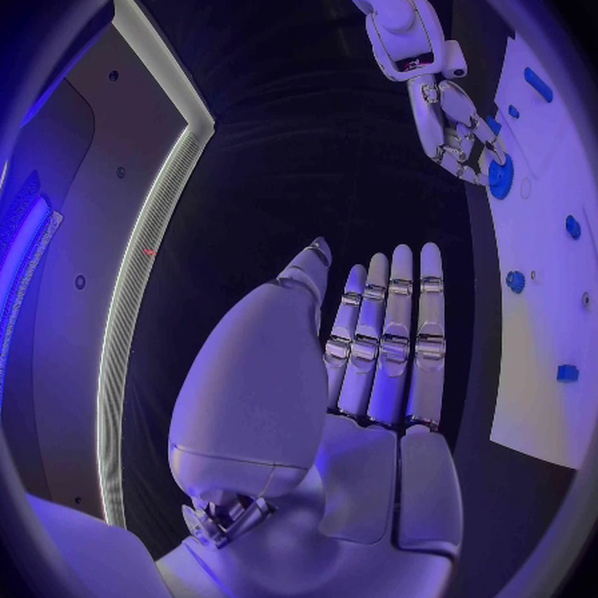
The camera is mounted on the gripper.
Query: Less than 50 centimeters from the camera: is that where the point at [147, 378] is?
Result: No
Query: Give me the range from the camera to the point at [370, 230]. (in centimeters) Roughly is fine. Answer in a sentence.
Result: The point at [370, 230] is at a depth of 66 centimeters.
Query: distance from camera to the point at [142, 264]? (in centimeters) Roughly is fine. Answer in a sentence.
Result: The distance between the lens and the point at [142, 264] is 109 centimeters.
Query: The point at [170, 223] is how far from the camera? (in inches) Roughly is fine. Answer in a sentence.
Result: The depth of the point at [170, 223] is 47 inches.
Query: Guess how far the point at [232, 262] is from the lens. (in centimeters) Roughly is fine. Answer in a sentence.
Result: The point at [232, 262] lies at roughly 85 centimeters from the camera.
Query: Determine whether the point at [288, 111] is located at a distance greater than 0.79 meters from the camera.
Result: Yes
